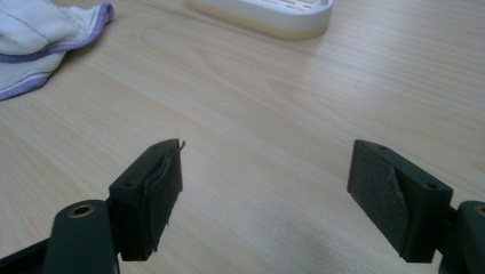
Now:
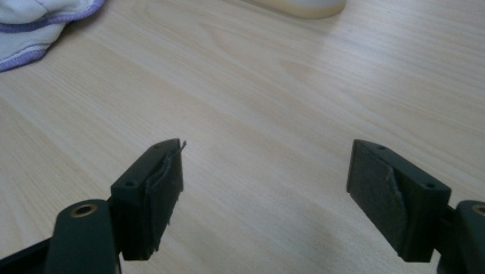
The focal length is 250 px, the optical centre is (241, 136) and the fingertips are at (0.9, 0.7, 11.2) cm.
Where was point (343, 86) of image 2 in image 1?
[328, 102]
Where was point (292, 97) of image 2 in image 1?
[280, 115]
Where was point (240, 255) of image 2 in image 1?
[235, 266]
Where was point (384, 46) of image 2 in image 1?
[365, 64]
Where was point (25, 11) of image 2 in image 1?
[28, 43]
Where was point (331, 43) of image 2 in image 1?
[315, 63]
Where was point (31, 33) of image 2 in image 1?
[34, 63]
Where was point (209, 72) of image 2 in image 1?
[203, 94]
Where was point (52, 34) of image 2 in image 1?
[53, 63]
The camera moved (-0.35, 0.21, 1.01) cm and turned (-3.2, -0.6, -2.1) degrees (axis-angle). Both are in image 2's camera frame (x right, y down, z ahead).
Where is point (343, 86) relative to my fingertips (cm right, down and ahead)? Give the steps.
Match in image 1: (328, 102)
Lens distortion: small
Without the rotation = (328, 102) rotated by (3.2, 0.6, 2.1) degrees = (333, 91)
Parallax in x = 333 - 343 = -10 px
Pixels from centre = 333 - 241 = 92 px
Depth = (focal length · move right - pixels from centre · move ahead) / parallax = (250 · (-0.35) - 92 · 1.01) / (-10) = (-87.5 - 92.92) / (-10) = -180.42 / (-10) = 18.0 cm
Right of the camera = (x - centre x) · depth / focal length = (343 - 241) · 18.0 / 250 = 7.3 cm
Down from the camera = (y - centre y) · depth / focal length = (86 - 136) · 18.0 / 250 = -3.6 cm
From the fingertips = (right, down, depth) - fingertips = (7.3, -3.6, 18.0) - (0.9, 0.7, 11.2) = (6.4, -4.3, 6.8) cm
Between the fingers? no
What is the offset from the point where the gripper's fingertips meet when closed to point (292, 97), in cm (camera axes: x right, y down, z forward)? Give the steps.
Match in image 1: (280, 115)
Lens distortion: small
Without the rotation = (280, 115) rotated by (3.2, 0.6, 2.1) degrees = (284, 102)
Parallax in x = 284 - 292 = -8 px, too small to triangulate
Estimated depth ≈ 17.2 cm
Right of the camera = (x - centre x) · depth / focal length = (292 - 241) · 17.2 / 250 = 3.5 cm
Down from the camera = (y - centre y) · depth / focal length = (97 - 136) · 17.2 / 250 = -2.7 cm
From the fingertips = (right, down, depth) - fingertips = (3.5, -2.7, 17.2) - (0.9, 0.7, 11.2) = (2.6, -3.4, 6.0) cm
Between the fingers? no
